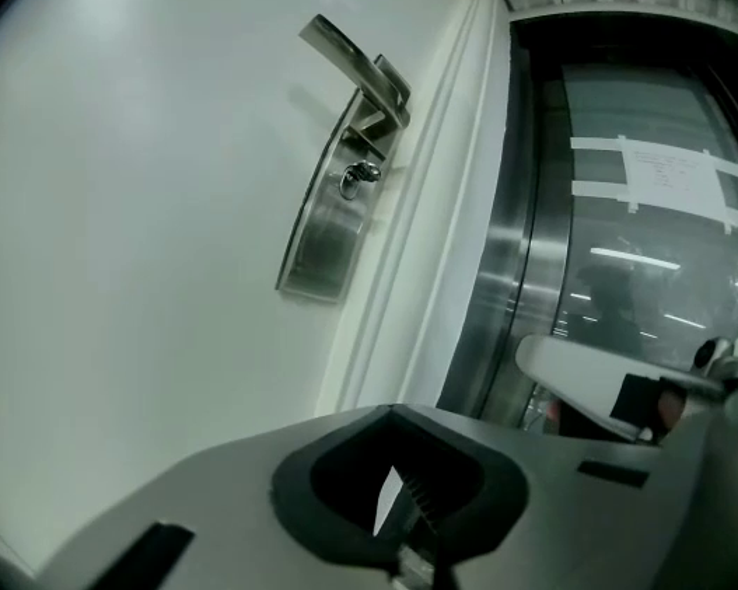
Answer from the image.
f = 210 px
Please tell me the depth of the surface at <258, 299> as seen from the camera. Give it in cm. 18.6
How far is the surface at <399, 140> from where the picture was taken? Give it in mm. 235
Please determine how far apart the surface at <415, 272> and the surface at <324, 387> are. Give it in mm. 180
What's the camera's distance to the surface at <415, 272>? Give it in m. 0.257
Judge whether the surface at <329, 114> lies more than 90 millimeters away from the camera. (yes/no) yes
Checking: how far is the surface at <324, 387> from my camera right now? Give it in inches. 9.5
